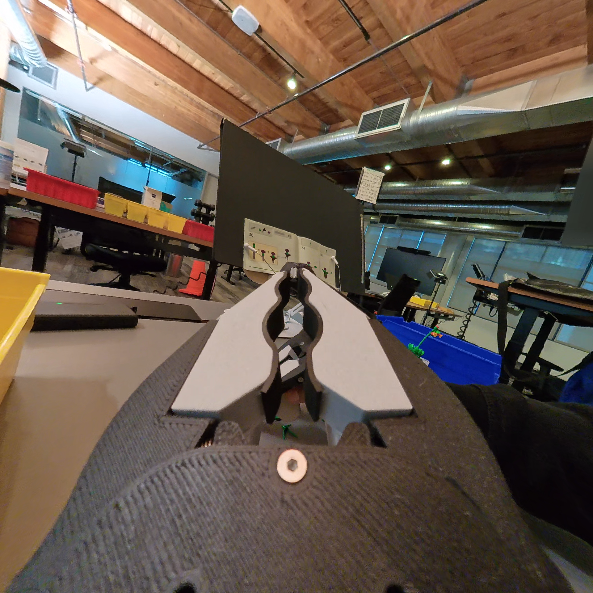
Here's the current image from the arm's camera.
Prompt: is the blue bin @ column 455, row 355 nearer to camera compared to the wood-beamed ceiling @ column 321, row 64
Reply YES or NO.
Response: YES

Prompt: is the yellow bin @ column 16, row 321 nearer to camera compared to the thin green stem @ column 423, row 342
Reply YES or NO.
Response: YES

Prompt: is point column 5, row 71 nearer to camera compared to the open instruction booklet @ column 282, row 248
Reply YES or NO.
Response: NO

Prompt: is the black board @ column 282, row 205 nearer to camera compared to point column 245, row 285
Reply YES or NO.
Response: YES

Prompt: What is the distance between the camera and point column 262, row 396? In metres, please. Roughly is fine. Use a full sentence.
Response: Point column 262, row 396 sits 0.07 m from the camera.

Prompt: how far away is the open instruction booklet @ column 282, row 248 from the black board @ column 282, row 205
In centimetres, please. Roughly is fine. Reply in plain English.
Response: Straight-line distance, the black board @ column 282, row 205 to the open instruction booklet @ column 282, row 248: 10 cm.

